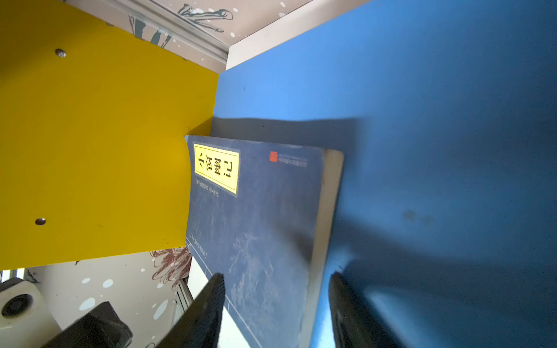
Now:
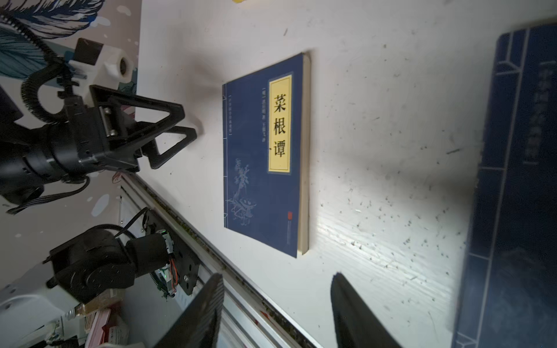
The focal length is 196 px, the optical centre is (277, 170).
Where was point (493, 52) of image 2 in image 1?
out of view
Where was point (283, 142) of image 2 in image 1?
out of view
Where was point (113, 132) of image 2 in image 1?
out of view
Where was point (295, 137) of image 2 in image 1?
out of view
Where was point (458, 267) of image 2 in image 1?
out of view
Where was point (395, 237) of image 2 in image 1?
out of view
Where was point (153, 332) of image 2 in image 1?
out of view
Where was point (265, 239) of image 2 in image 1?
out of view
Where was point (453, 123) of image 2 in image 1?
out of view
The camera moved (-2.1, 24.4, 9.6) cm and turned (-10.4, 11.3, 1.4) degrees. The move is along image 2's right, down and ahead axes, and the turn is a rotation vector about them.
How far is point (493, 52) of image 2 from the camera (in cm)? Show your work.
Match in image 1: out of view, so can't triangulate
Estimated depth ≈ 12.2 cm
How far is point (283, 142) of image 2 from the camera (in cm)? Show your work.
Match in image 1: out of view, so can't triangulate
Estimated depth ≈ 20.2 cm
